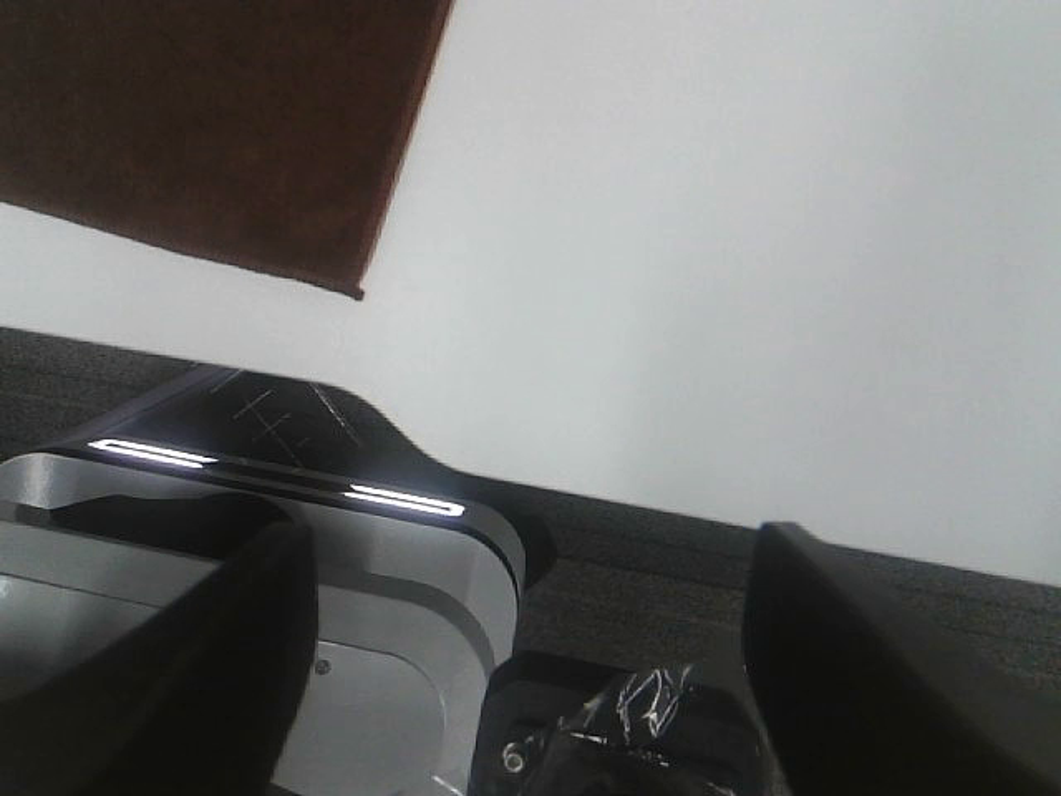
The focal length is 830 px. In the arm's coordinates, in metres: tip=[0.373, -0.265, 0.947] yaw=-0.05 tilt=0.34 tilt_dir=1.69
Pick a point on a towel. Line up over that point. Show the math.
Towel: at (216, 135)
Going straight down, the gripper lands at: (550, 438)
Offset right in the picture ≈ -0.132 m
Offset up in the picture ≈ 0.117 m
Picture right, in the arm's axes = (cos(yaw), sin(yaw)) = (cos(-0.05), sin(-0.05)) = (0.999, -0.050)
Picture up, in the arm's axes = (-sin(yaw), cos(yaw)) = (0.050, 0.999)
Move = offset right × picture right + offset up × picture up = -0.132 × (0.999, -0.050) + 0.117 × (0.050, 0.999) = (-0.126, 0.123) m
New position = tip + move = (0.373, -0.265) + (-0.126, 0.123) = (0.247, -0.142) m
Distance to move = √((-0.126)² + 0.123²) = 0.176 m
Already lined up (within 0.02 m)? 0.176 ≥ 0.02, so no
